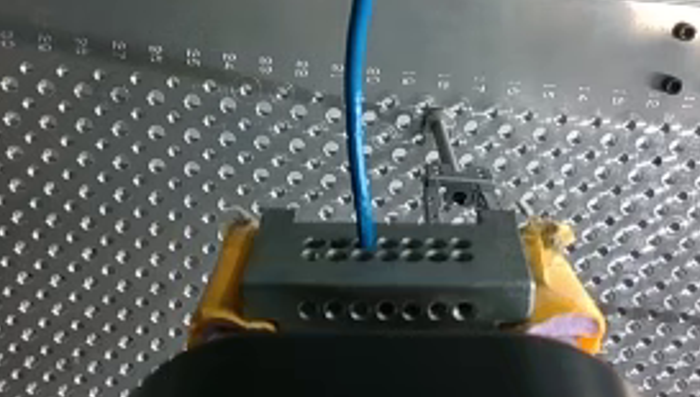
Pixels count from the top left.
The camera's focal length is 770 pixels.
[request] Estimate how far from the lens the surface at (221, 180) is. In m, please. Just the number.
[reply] 0.480
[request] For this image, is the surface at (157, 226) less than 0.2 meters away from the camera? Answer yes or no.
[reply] No
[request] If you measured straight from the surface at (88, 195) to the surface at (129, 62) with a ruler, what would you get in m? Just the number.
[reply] 0.090
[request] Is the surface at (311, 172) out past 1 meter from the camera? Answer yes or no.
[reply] No
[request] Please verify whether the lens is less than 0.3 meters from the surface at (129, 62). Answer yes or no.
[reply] No
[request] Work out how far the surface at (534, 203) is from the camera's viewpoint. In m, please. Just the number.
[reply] 0.477
